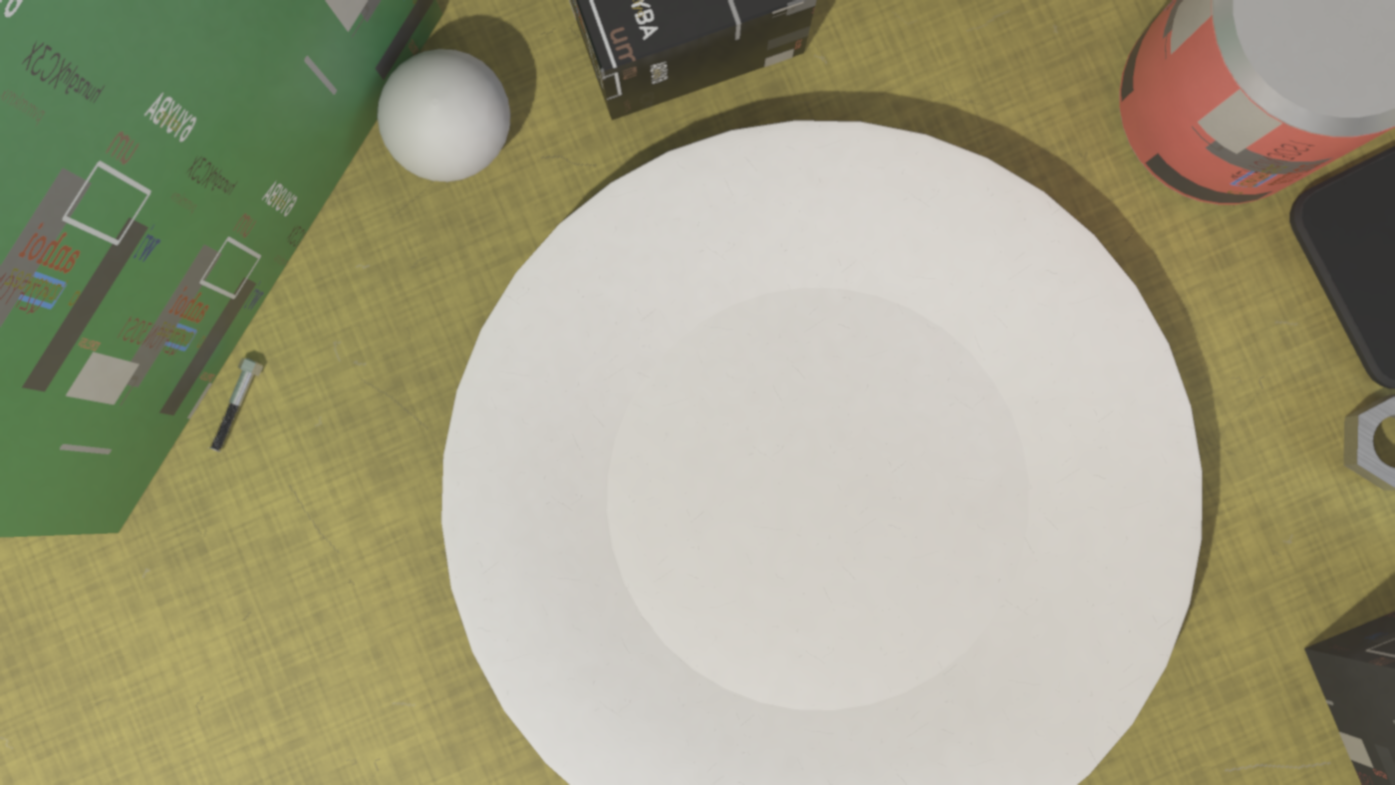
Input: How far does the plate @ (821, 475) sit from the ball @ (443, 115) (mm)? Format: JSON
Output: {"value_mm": 158}
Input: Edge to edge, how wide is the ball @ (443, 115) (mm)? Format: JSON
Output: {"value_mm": 39}
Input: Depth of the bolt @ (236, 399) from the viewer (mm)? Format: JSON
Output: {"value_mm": 618}
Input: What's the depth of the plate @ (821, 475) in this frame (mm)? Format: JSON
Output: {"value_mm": 618}
